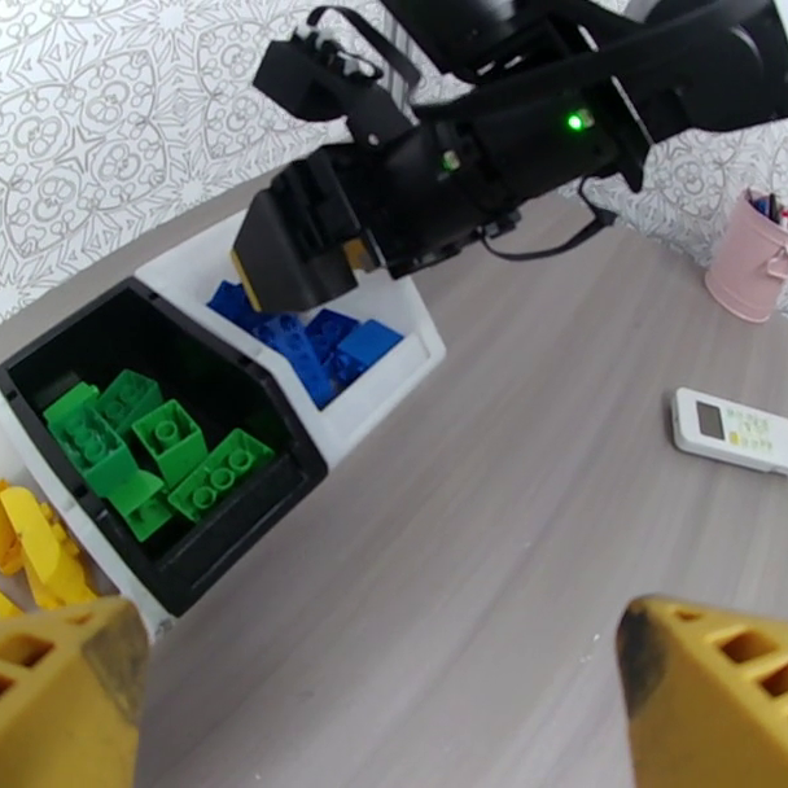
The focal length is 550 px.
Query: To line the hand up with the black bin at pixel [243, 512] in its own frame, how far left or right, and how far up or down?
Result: 6.6 centimetres left, 10.0 centimetres down
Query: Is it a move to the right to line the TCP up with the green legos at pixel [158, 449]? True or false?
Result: False
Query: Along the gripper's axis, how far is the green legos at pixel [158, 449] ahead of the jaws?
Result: Around 19.0 centimetres
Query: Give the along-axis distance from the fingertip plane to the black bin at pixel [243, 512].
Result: Around 14.8 centimetres
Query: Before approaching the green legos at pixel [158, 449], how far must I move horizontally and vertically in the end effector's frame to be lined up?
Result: 12.4 centimetres left, 9.1 centimetres down
